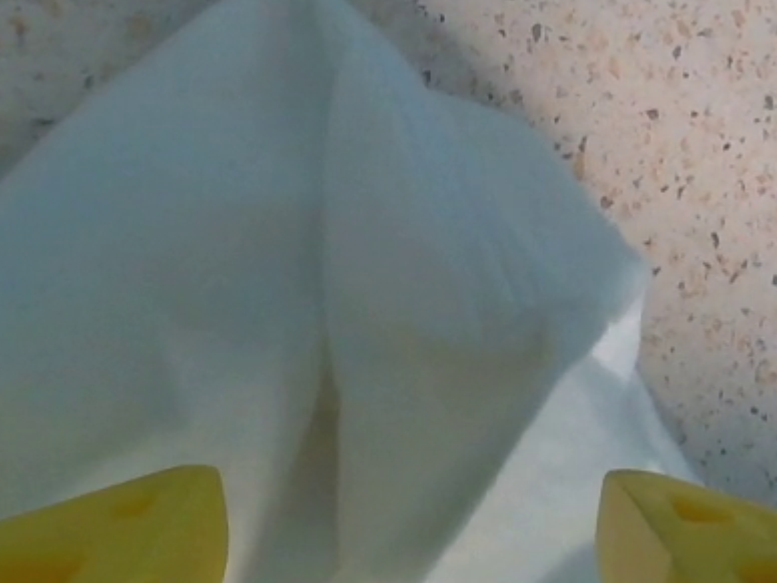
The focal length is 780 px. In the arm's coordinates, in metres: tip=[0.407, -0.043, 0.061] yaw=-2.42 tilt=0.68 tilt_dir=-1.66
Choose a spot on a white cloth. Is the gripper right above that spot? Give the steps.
White cloth: at (295, 269)
Going straight down, the gripper lands at: (279, 421)
Error right in the image ~ 0.003 m
Error up in the image ~ 0.026 m
Image right, in the arm's axes = (cos(yaw), sin(yaw)) = (cos(-2.42), sin(-2.42)) = (-0.751, -0.661)
Image up, in the arm's axes = (-sin(yaw), cos(yaw)) = (0.661, -0.751)
Move = error right * image right + error up * image up = 0.003 * (-0.751, -0.661) + 0.026 * (0.661, -0.751) = (0.015, -0.022) m
Goal = tip + move = (0.407, -0.043) + (0.015, -0.022) = (0.422, -0.065) m
Distance to move = sqrt(0.015**2 + (-0.022)**2) = 0.027 m
Lined up (within 0.02 m)? 0.027 >= 0.02, so no
